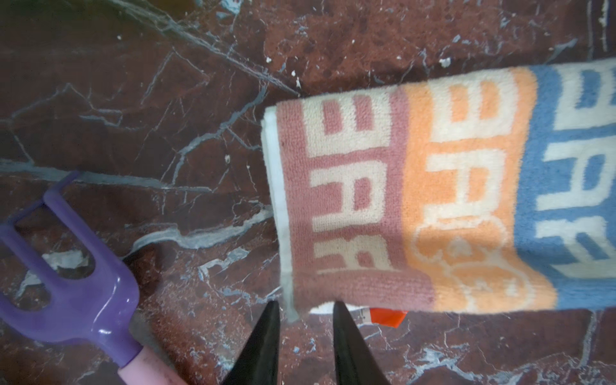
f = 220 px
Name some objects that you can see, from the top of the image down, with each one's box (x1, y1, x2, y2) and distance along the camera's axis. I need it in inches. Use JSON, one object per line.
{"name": "striped towel", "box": [262, 59, 616, 315], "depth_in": 4.7}
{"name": "purple toy fork", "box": [0, 172, 185, 385], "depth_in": 4.9}

